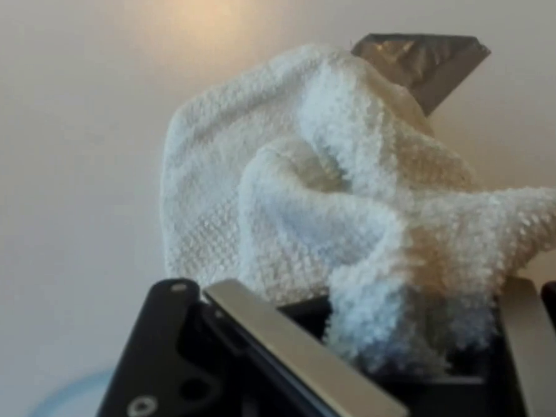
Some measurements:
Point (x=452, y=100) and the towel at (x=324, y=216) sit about 115 mm from each other.
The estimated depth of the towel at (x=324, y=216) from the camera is 126 mm.
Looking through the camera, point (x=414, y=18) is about 203 mm away.
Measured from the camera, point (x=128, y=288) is 217 mm away.
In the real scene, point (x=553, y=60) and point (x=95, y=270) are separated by 229 mm, point to point.
